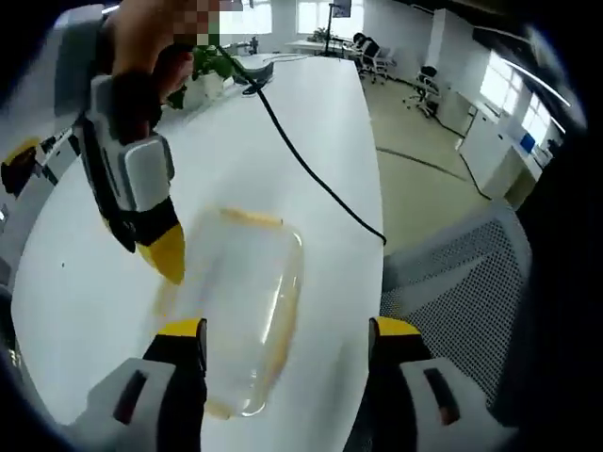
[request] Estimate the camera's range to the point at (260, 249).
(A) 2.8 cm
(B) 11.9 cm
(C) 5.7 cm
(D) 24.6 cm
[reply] D
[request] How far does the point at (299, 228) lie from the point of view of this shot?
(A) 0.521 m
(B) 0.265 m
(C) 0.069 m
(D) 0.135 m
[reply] B
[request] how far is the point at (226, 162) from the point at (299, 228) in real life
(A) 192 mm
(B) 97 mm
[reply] A
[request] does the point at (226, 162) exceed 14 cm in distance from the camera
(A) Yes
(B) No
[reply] A
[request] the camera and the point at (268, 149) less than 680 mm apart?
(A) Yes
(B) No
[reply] A
